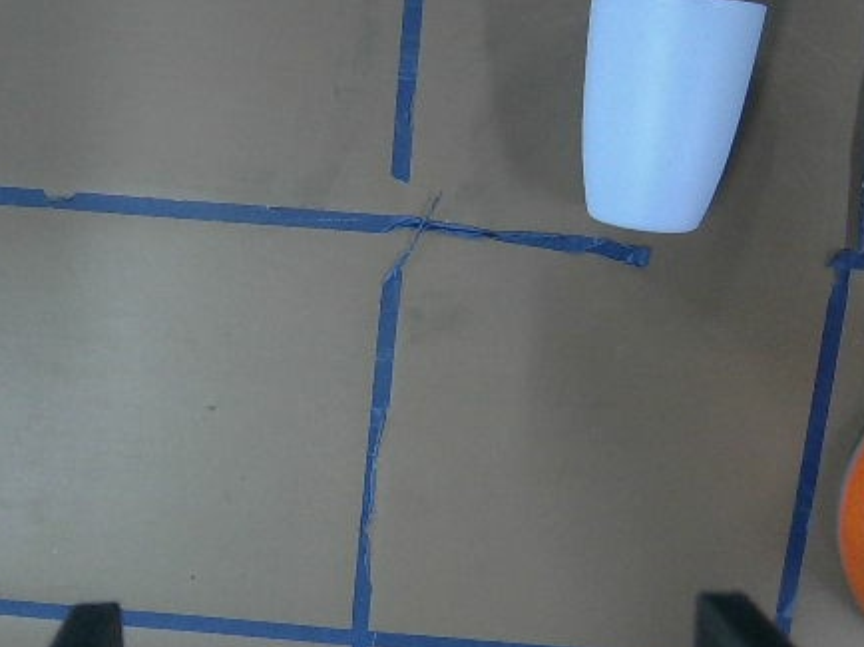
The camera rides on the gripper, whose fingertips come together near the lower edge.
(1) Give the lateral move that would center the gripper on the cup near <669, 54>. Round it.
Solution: 13 cm right, more or less.
